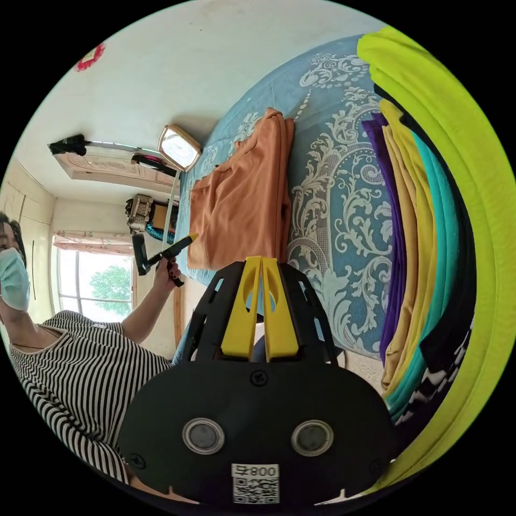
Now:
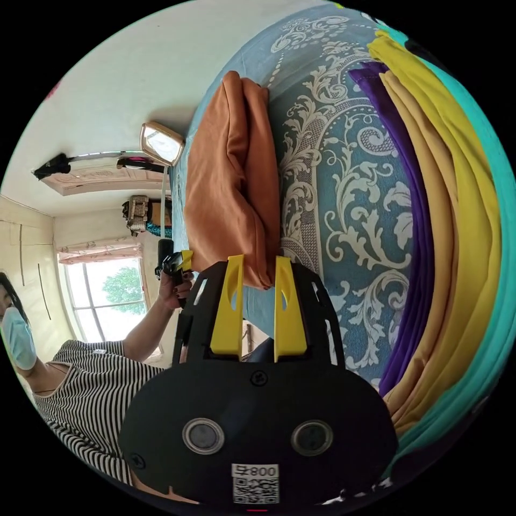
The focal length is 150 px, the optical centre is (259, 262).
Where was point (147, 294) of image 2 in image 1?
[135, 294]
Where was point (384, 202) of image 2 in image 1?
[374, 214]
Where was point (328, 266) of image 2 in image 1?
[336, 256]
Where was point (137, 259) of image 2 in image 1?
[130, 258]
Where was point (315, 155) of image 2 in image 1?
[330, 180]
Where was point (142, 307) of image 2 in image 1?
[126, 309]
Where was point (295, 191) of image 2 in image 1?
[313, 204]
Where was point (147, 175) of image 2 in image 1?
[156, 176]
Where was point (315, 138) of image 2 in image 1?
[331, 168]
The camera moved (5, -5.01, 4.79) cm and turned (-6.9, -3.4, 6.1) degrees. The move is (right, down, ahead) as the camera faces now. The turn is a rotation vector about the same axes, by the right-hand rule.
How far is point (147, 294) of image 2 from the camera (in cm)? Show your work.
In image 1: (135, 294)
Lens distortion: too large to triangulate
Depth by eye ≈ 280.5 cm
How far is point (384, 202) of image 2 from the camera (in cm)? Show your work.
In image 1: (374, 214)
Lens distortion: too large to triangulate
Depth by eye ≈ 9.8 cm
